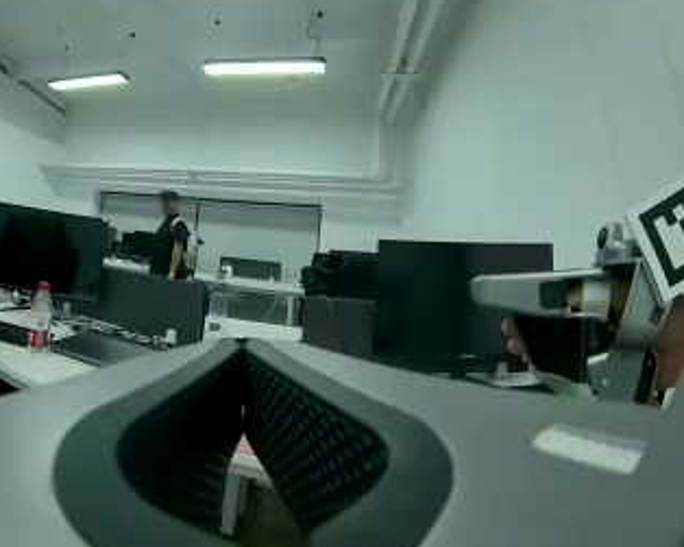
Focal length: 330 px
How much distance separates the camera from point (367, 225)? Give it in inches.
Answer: 166.7 in
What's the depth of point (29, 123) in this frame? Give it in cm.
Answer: 298.2 cm
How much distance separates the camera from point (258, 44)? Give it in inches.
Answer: 112.8 in
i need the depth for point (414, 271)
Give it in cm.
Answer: 108.1 cm
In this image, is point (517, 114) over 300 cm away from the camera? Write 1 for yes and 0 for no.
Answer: 0
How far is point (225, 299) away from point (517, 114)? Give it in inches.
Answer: 69.0 in
